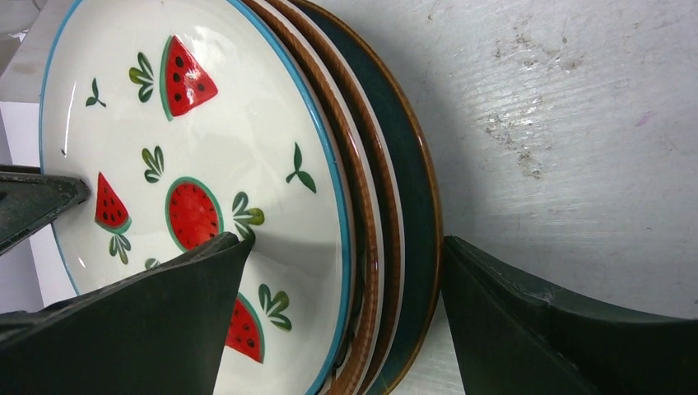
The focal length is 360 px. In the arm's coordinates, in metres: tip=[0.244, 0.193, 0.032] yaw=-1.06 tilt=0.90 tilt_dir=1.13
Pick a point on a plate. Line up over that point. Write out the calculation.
Plate: at (183, 121)
Spot straight below the gripper: (339, 240)
Gap right in the image ≈ -0.065 m
Gap up in the image ≈ 0.049 m
Image right, in the arm's axes = (cos(yaw), sin(yaw)) = (cos(-1.06), sin(-1.06)) = (0.489, -0.872)
Image up, in the arm's axes = (-sin(yaw), cos(yaw)) = (0.872, 0.489)
Move = gap right × image right + gap up × image up = -0.065 × (0.489, -0.872) + 0.049 × (0.872, 0.489) = (0.011, 0.081) m
Target = tip + move = (0.244, 0.193) + (0.011, 0.081) = (0.255, 0.274) m
Distance to move = √(0.011² + 0.081²) = 0.082 m
Lined up before moving (within 0.02 m)? 0.082 ≥ 0.02, so no
